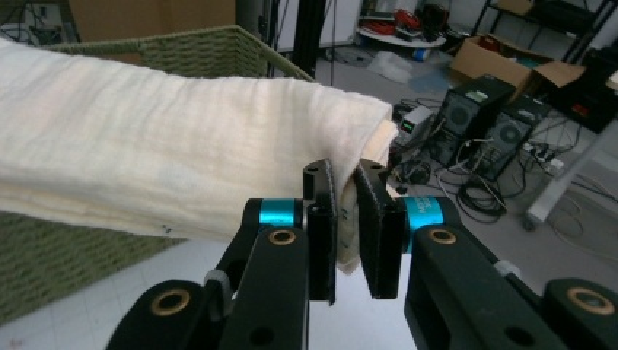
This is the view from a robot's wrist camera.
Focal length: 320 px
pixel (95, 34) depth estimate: 1.44 m
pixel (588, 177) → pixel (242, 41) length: 2.00 m
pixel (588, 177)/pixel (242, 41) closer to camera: pixel (242, 41)
